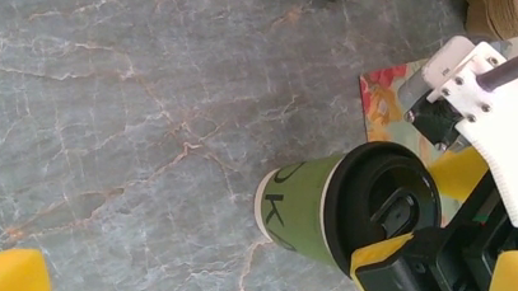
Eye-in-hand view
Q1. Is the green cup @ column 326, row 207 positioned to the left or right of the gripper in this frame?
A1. Right.

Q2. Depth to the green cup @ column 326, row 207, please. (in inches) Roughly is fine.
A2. 12 in.

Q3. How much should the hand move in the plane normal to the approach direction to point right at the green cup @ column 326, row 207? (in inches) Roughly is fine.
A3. Right by 1 in / down by 5 in.

